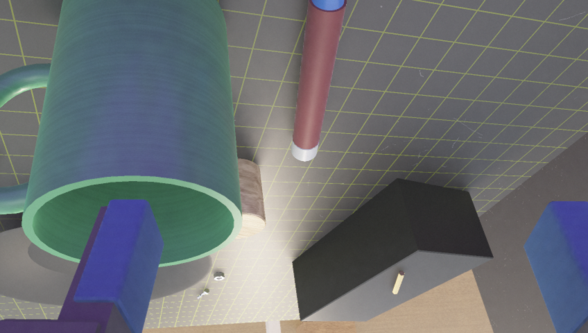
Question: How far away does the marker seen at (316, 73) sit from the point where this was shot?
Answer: 9.3 in

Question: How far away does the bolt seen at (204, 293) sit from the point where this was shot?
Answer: 21.0 in

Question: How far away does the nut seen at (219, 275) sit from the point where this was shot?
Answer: 19.4 in

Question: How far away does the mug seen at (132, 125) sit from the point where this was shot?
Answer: 5.8 in

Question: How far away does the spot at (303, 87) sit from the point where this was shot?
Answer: 9.8 in

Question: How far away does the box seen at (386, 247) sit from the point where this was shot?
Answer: 14.6 in

